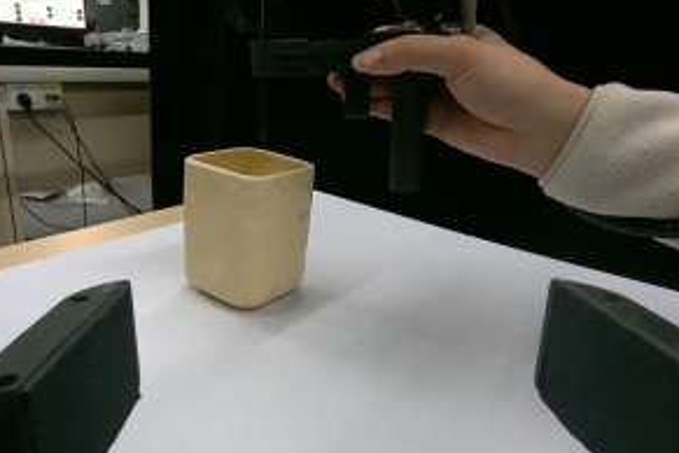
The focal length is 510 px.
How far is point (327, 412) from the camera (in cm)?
30.5
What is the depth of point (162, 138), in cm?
147.6
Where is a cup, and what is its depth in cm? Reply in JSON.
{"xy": [248, 183], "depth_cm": 35.5}
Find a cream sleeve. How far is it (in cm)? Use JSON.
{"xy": [668, 157], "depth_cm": 28.5}
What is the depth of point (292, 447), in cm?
27.6
